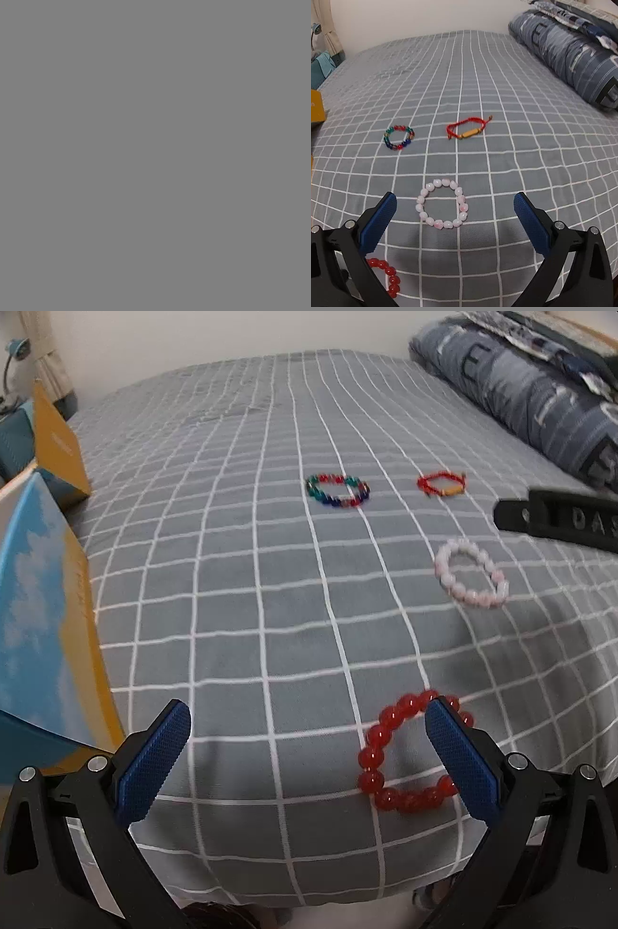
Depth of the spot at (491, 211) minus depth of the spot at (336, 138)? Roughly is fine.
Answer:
-0.08 metres.
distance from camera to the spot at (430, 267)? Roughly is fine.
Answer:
0.13 metres.
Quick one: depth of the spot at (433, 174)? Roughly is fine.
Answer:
0.21 metres.
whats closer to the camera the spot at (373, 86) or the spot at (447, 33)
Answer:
The spot at (373, 86).
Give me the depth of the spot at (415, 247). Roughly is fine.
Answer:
0.15 metres.
